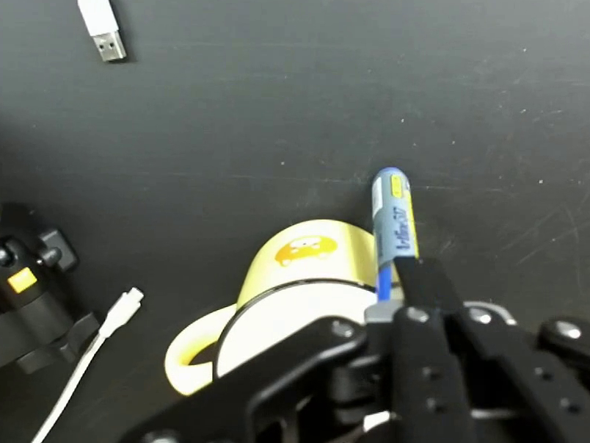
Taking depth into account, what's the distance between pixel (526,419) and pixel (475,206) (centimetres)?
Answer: 21.1
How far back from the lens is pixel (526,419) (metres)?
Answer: 0.089
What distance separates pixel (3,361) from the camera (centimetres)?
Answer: 28.8
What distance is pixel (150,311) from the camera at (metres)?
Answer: 0.321
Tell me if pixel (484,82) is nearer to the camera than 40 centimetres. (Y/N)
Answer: Y
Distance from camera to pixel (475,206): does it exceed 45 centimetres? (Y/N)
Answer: N
